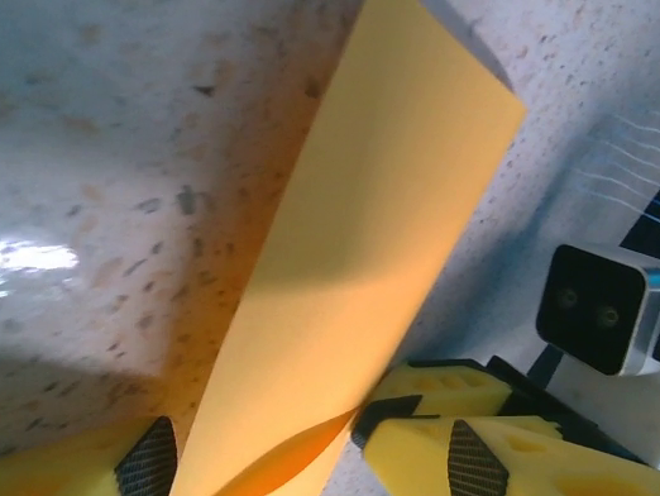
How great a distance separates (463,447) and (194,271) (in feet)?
0.186

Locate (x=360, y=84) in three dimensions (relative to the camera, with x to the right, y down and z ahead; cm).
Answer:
(0.5, -2.6, 7.9)

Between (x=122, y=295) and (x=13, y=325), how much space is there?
15mm

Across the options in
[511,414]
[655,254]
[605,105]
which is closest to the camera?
[511,414]

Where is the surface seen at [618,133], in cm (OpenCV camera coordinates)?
(14.3, -5.7, 25.1)

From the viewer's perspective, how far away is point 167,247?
73mm

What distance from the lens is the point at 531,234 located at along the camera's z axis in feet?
0.768

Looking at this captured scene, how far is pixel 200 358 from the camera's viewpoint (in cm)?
9.4

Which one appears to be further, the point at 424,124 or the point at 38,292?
the point at 424,124

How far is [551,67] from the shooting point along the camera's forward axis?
143 millimetres

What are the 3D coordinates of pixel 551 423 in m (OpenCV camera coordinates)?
(0.076, 0.060, 0.170)

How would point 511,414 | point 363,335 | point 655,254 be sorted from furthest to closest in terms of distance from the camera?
point 655,254, point 511,414, point 363,335

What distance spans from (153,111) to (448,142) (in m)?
0.072

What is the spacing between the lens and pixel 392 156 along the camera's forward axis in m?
0.096

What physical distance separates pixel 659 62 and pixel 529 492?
23.8 centimetres

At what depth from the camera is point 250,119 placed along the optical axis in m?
0.072

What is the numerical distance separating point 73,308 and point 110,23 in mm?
37

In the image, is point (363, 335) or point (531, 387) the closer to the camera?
point (363, 335)

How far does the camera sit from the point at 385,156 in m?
0.094

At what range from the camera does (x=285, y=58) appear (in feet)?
0.230

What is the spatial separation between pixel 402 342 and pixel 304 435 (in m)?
0.066

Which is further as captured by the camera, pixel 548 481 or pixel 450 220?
pixel 450 220

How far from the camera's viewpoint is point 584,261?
189 mm
